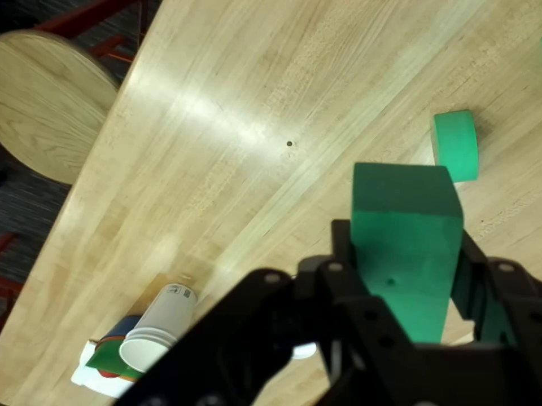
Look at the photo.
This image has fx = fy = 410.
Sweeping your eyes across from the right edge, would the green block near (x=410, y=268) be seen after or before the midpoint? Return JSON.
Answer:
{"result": "before"}
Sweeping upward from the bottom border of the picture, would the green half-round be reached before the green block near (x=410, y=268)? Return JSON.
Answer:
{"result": "no"}
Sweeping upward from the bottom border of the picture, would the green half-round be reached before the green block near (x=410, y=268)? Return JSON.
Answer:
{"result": "no"}
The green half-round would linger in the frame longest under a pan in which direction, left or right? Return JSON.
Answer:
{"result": "right"}
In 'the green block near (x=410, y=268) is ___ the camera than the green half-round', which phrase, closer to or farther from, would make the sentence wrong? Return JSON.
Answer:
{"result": "farther from"}
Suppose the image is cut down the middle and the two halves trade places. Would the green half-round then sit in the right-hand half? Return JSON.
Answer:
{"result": "no"}
